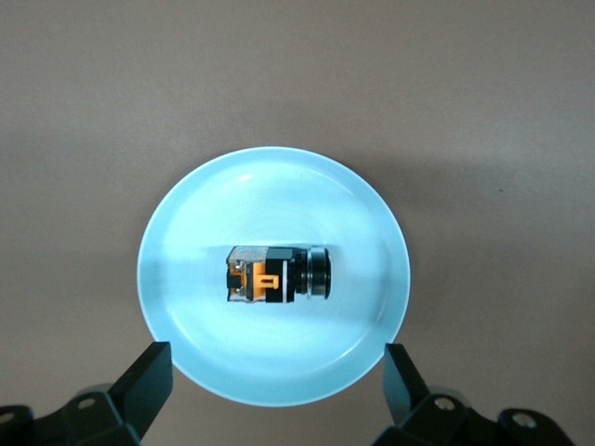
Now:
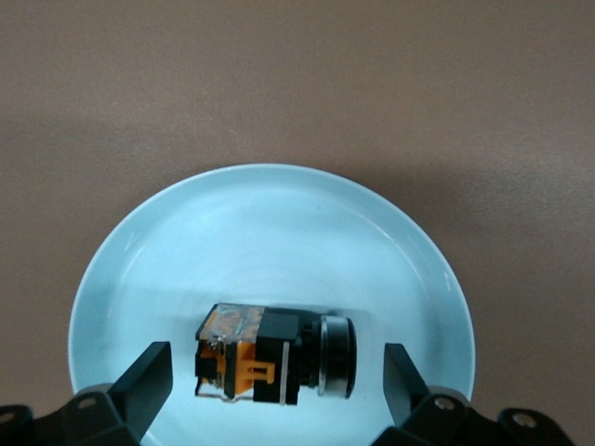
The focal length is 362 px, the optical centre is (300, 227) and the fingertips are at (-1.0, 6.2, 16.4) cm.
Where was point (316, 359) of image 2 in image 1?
[305, 274]
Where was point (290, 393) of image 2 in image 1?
[289, 294]
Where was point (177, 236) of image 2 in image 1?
[206, 200]
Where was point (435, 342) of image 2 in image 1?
[385, 264]
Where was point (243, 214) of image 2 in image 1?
[249, 182]
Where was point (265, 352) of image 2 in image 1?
[271, 268]
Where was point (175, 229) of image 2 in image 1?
[204, 195]
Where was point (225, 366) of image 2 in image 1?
[246, 280]
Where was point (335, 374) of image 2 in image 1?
[317, 283]
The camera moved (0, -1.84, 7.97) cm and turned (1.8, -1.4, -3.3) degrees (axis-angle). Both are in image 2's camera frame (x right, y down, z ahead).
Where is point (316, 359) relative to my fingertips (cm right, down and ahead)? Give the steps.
Same point in image 1: (305, 274)
Lens distortion: small
With the camera's turn undone = (305, 274) rotated by (-1.8, 1.4, 3.3) degrees = (311, 286)
Shift in y = 286 - 359 = -73 px
Pixels from centre = 286 - 227 = 59 px
Depth = (focal length * move down - pixels from centre * move ahead) / shift = (362 * (-1.84) - 59 * 7.97) / (-73) = (-666.08 - 470.23) / (-73) = -1136.31 / (-73) = 15.6 cm
Right of the camera = (x - centre x) * depth / focal length = (316 - 300) * 15.6 / 362 = 0.7 cm
Down from the camera = (y - centre y) * depth / focal length = (359 - 227) * 15.6 / 362 = 5.7 cm
Offset = (right, down, depth) - fingertips = (0.7, 5.7, 15.6) - (-1.0, 6.2, 16.4) = (1.7, -0.5, -0.8) cm
Would the fingertips close on that exact spot? yes
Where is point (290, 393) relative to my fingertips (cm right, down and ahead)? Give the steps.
Same point in image 1: (289, 294)
Lens distortion: small
With the camera's turn undone = (289, 294) rotated by (-1.8, 1.4, 3.3) degrees = (294, 305)
Shift in y = 305 - 393 = -88 px
Pixels from centre = 305 - 227 = 78 px
Depth = (focal length * move down - pixels from centre * move ahead) / shift = (362 * (-1.84) - 78 * 7.97) / (-88) = (-666.08 - 621.66) / (-88) = -1287.74 / (-88) = 14.6 cm
Right of the camera = (x - centre x) * depth / focal length = (290 - 300) * 14.6 / 362 = -0.4 cm
Down from the camera = (y - centre y) * depth / focal length = (393 - 227) * 14.6 / 362 = 6.7 cm
Offset = (right, down, depth) - fingertips = (-0.4, 6.7, 14.6) - (-1.0, 6.2, 16.4) = (0.6, 0.5, -1.8) cm
Would the fingertips close on that exact spot? yes
